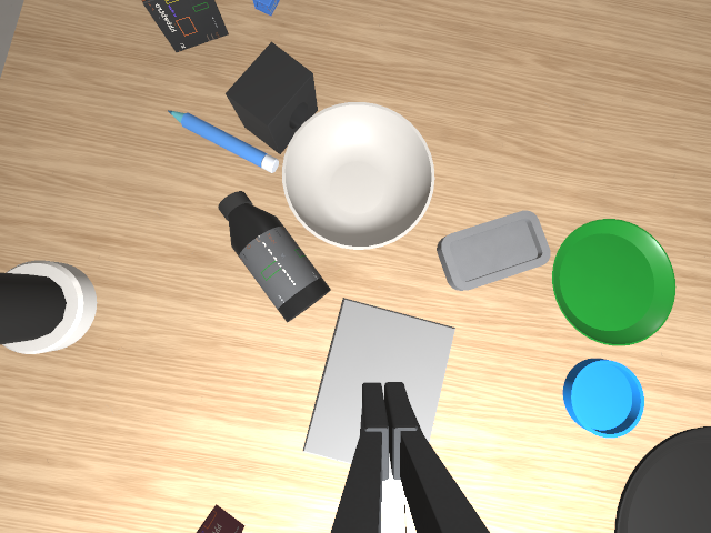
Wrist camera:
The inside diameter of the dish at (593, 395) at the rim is 6.9 cm.
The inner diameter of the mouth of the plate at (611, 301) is 13.2 cm.
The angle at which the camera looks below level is 84 deg.
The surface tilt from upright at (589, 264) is 90 deg.
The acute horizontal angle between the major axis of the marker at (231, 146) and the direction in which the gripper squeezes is 28 deg.
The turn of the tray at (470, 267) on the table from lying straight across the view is 18 deg.
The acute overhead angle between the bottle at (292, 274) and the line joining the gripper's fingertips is 54 deg.
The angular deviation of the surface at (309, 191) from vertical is 52 deg.
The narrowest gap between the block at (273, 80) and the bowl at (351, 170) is 1.5 cm.
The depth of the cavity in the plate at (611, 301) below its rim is 0.9 cm.
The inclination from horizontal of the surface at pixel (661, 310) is 36 deg.
